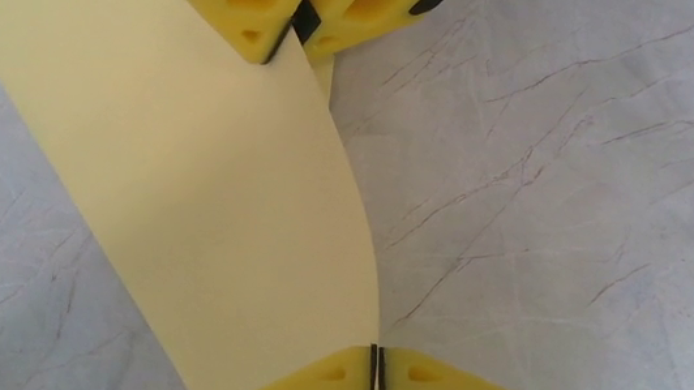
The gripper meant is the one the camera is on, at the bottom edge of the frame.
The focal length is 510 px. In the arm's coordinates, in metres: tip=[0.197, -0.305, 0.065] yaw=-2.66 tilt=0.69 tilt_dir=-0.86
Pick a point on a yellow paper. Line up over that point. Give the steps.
Yellow paper: pixel (201, 162)
Spot straight below the gripper: (412, 350)
Gap right in the image ≈ -0.063 m
Gap up in the image ≈ 0.055 m
Image right, in the arm's axes = (cos(yaw), sin(yaw)) = (cos(-2.66), sin(-2.66)) = (-0.886, -0.463)
Image up, in the arm's axes = (-sin(yaw), cos(yaw)) = (0.463, -0.886)
Move = gap right × image right + gap up × image up = -0.063 × (-0.886, -0.463) + 0.055 × (0.463, -0.886) = (0.081, -0.020) m
Target = tip + move = (0.197, -0.305) + (0.081, -0.020) = (0.278, -0.325) m
Length of the move = √(0.081² + (-0.020)²) = 0.083 m
Lined up before moving (within 0.02 m)? 0.083 ≥ 0.02, so no
